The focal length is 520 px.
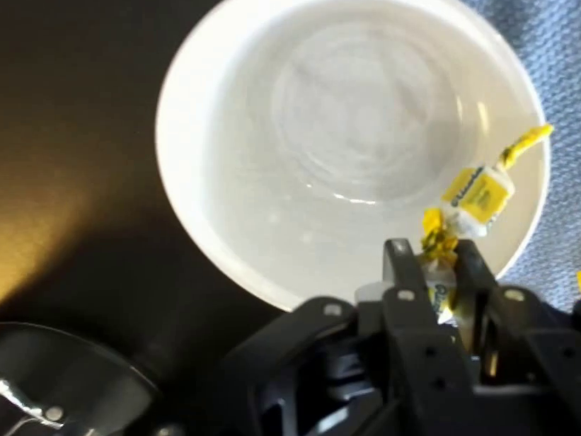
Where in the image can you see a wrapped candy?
[440,295]

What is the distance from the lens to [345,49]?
0.248 metres

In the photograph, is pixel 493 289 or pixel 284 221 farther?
pixel 284 221

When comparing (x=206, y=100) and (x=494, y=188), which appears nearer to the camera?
(x=494, y=188)

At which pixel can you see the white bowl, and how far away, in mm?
(223,164), 241 mm

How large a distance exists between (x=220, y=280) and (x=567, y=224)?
228 mm

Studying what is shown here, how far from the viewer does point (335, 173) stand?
11.24 inches

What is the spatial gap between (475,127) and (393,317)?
0.152m

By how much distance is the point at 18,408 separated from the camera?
1.232 feet

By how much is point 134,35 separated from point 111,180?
0.328 ft

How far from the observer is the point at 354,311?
0.397 ft

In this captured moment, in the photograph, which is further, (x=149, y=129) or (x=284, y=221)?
(x=149, y=129)

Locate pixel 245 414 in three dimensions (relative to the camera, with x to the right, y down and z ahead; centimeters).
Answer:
(-0.8, 3.4, 8.9)

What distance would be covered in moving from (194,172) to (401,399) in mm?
162

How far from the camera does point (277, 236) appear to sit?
0.267 m

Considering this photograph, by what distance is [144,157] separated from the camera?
33.2 cm

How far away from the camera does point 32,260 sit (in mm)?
414

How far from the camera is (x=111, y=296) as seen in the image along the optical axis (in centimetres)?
41.3

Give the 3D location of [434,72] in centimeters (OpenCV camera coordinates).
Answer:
(6.7, -6.8, 23.7)
